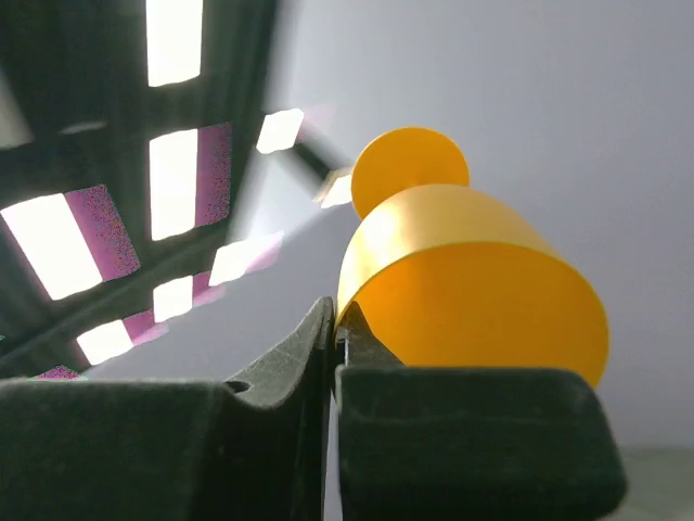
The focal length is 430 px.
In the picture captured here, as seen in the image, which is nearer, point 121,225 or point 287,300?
point 287,300

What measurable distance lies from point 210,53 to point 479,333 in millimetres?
2115

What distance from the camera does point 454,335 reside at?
0.571 feet

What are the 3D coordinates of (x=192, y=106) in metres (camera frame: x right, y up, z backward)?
(-0.800, 0.739, -2.085)

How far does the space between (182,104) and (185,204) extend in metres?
0.669

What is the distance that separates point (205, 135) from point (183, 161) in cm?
20.1

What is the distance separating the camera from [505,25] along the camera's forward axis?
0.633m

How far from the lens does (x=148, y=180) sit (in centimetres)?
234.7

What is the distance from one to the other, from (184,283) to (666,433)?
309.4cm

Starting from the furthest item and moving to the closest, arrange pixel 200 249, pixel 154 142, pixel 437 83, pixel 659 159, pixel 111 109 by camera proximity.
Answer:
pixel 200 249, pixel 154 142, pixel 111 109, pixel 437 83, pixel 659 159

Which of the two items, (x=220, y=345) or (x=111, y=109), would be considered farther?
(x=111, y=109)

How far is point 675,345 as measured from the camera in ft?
2.420

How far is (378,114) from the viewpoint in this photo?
36.77 inches

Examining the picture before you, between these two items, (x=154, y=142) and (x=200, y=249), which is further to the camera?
(x=200, y=249)

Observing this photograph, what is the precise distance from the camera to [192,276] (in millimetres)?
3215

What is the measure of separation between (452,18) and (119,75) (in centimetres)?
172.4

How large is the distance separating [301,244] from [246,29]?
4.590ft

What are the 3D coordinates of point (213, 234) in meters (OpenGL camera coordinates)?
(-0.962, 0.152, -2.883)

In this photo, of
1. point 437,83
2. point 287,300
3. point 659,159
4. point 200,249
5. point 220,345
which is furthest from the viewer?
point 200,249

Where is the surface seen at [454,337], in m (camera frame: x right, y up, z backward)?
(0.041, -0.032, -0.174)

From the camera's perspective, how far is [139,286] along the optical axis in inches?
121.44

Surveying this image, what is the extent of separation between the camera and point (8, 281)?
105.08 inches

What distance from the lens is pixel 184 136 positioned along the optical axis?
2192 millimetres
